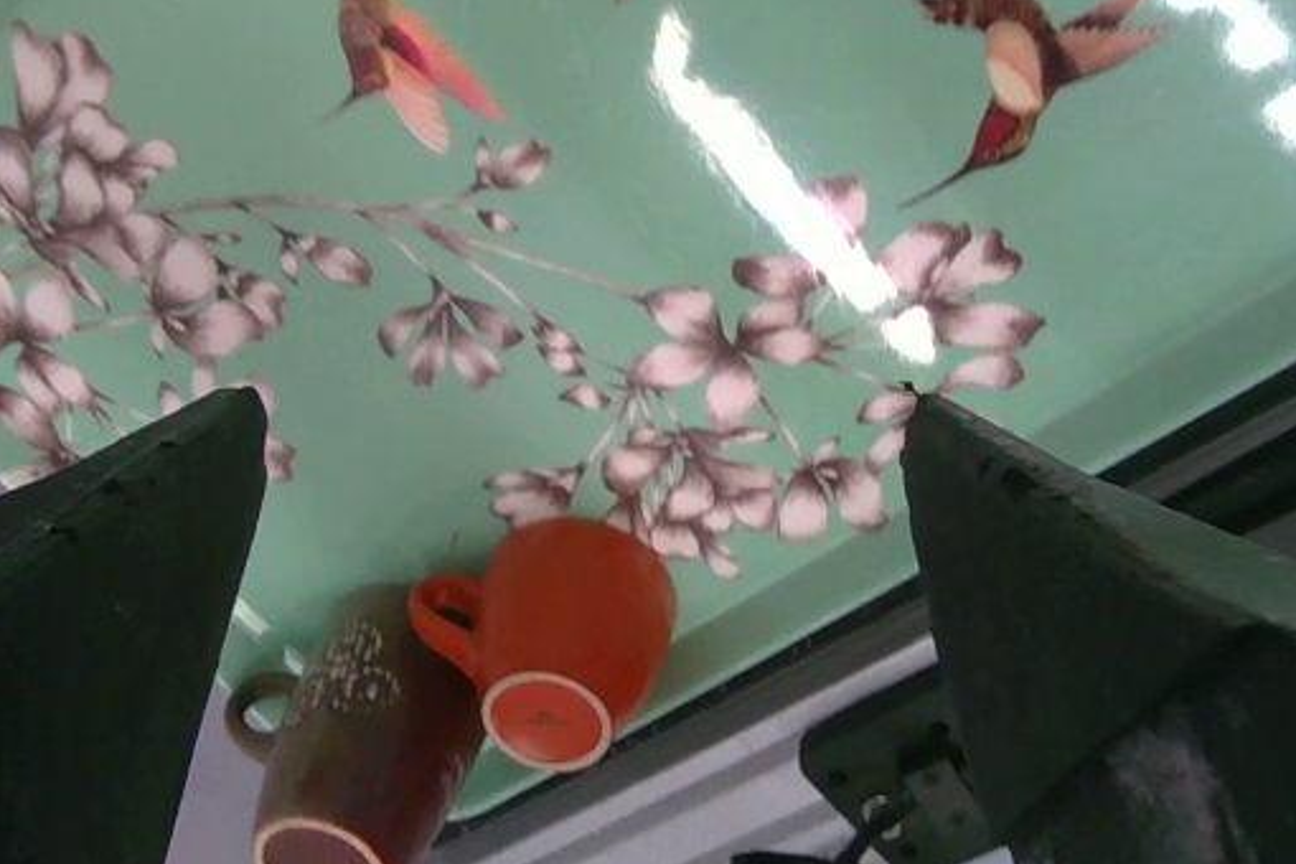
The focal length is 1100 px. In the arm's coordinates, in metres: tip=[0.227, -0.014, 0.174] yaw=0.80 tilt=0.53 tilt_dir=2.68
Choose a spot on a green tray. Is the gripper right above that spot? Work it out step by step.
Green tray: pixel (598, 311)
Where the gripper would land: (689, 133)
Error right in the picture ≈ -0.025 m
Error up in the picture ≈ -0.055 m
Picture right, in the arm's axes = (cos(yaw), sin(yaw)) = (cos(0.80), sin(0.80)) = (0.697, 0.717)
Picture up, in the arm's axes = (-sin(yaw), cos(yaw)) = (-0.717, 0.697)
Move = error right × picture right + error up × picture up = -0.025 × (0.697, 0.717) + (-0.055) × (-0.717, 0.697) = (0.022, -0.056) m
Goal = tip + move = (0.227, -0.014) + (0.022, -0.056) = (0.249, -0.070) m
Length of the move = √(0.022² + (-0.056)²) = 0.060 m
Lined up (within 0.02 m)? 0.060 ≥ 0.02, so no
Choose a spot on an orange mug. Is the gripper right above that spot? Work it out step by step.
Orange mug: pixel (552, 628)
Where the gripper would land: (689, 133)
Error right in the picture ≈ -0.032 m
Error up in the picture ≈ -0.141 m
Picture right, in the arm's axes = (cos(yaw), sin(yaw)) = (cos(0.80), sin(0.80)) = (0.697, 0.717)
Picture up, in the arm's axes = (-sin(yaw), cos(yaw)) = (-0.717, 0.697)
Move = error right × picture right + error up × picture up = -0.032 × (0.697, 0.717) + (-0.141) × (-0.717, 0.697) = (0.079, -0.121) m
Goal = tip + move = (0.227, -0.014) + (0.079, -0.121) = (0.306, -0.135) m
Length of the move = √(0.079² + (-0.121)²) = 0.145 m
Lined up (within 0.02 m)? 0.145 ≥ 0.02, so no
